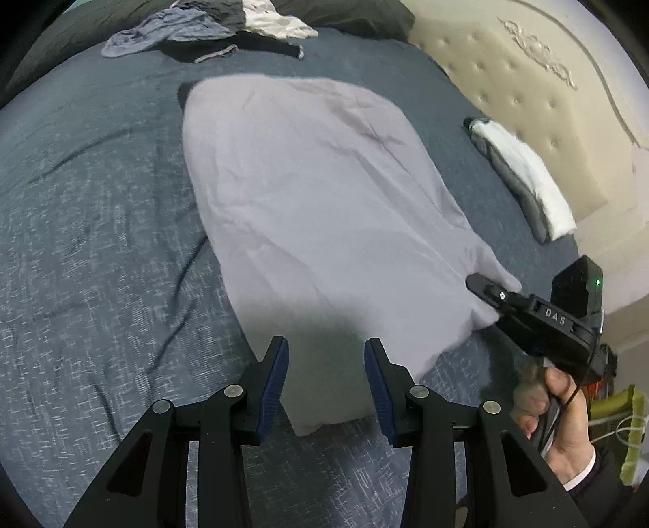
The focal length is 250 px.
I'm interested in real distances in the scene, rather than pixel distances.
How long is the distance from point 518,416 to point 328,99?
388mm

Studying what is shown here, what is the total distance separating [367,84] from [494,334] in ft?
1.772

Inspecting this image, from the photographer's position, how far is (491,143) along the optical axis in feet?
1.372

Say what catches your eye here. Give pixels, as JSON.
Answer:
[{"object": "light grey garment", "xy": [316, 195]}, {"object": "blue bed", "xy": [93, 227]}, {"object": "headboard", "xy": [539, 72]}]

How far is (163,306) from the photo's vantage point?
167 mm

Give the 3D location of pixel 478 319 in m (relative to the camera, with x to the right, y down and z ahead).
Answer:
(0.134, 0.034, 0.190)

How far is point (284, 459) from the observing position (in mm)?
158

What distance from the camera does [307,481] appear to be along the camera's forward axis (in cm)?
15.5

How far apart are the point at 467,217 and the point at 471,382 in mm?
248

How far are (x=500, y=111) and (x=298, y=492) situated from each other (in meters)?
1.084

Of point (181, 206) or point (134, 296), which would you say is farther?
point (181, 206)

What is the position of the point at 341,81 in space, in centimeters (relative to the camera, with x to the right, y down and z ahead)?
(3.0, -40.2, 38.8)

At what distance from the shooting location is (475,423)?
0.061 metres

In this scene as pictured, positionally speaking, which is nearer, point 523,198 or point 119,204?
point 119,204

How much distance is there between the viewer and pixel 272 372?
0.085m

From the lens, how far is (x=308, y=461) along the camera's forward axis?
0.162 m

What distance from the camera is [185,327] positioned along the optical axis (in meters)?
0.170
